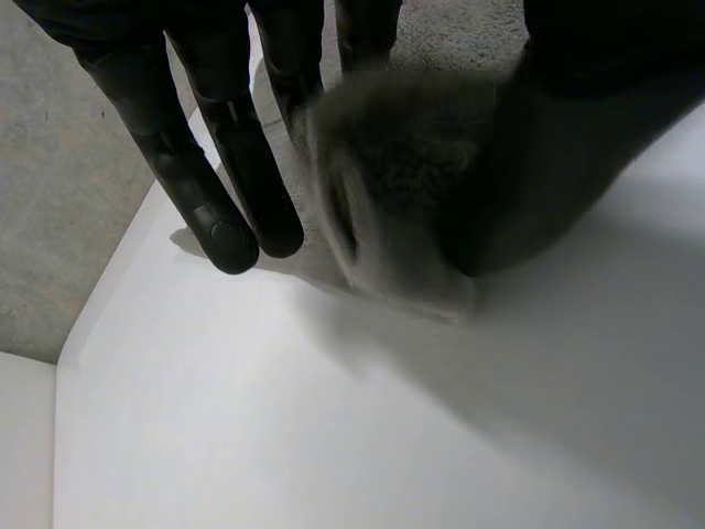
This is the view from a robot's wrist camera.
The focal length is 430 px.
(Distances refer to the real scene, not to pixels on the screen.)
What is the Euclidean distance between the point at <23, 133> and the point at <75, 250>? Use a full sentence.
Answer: A string stretched from the point at <23, 133> to the point at <75, 250> would measure 6.5 inches.
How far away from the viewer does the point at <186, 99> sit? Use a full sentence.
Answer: The point at <186, 99> appears at a camera distance of 25.5 inches.
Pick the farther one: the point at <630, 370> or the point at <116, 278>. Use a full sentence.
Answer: Given the point at <630, 370> and the point at <116, 278>, the farther one from the lens is the point at <116, 278>.
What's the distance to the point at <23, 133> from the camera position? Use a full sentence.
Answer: From the lens, the point at <23, 133> is about 22.1 inches away.
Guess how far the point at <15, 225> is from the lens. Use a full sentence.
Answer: From where the picture was taken, the point at <15, 225> is about 22.8 inches away.
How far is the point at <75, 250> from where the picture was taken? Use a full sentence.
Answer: The range from the camera to the point at <75, 250> is 24.5 inches.
